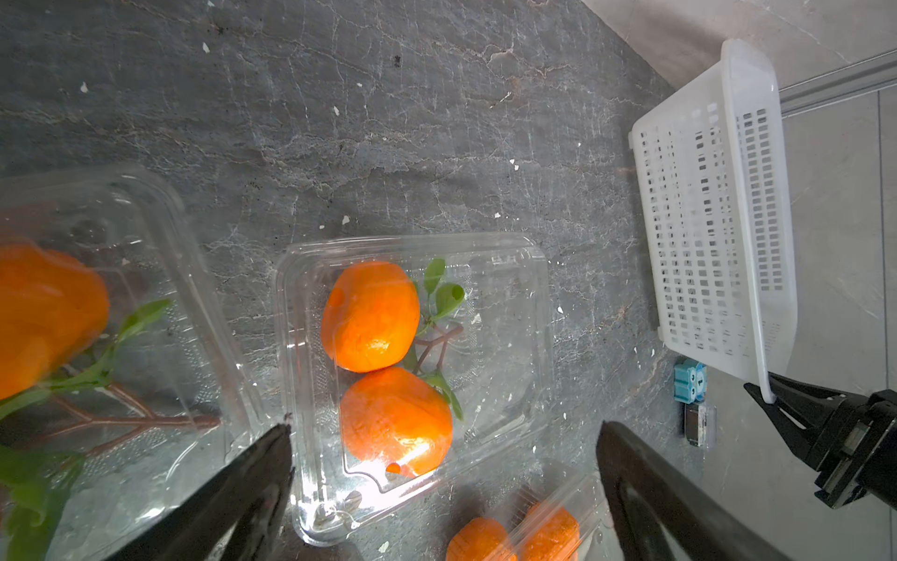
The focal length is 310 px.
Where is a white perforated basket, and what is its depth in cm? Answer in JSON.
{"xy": [708, 141], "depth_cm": 33.3}
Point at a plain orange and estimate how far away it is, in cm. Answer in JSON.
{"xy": [372, 310], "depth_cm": 16.5}
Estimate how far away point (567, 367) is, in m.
0.34
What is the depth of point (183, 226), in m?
0.17
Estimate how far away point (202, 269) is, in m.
0.17
